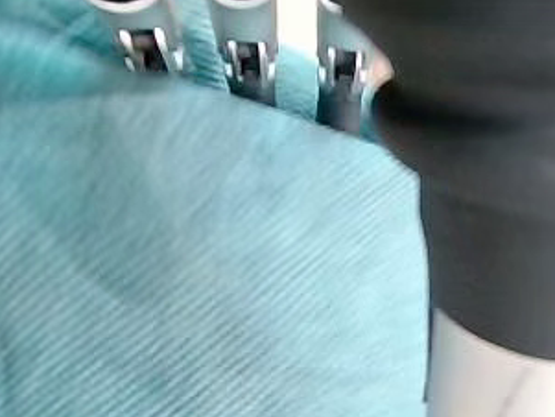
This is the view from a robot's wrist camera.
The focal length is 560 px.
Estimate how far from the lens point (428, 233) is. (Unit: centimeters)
~7.1 centimeters
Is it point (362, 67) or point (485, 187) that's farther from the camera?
point (362, 67)
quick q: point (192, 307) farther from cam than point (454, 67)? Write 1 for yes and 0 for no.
1
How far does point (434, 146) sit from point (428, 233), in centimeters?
~1.3 centimeters
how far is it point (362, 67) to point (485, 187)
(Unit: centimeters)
~6.7 centimeters
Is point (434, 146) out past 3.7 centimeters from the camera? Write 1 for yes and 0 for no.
1
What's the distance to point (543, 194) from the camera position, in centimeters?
~5.9 centimeters
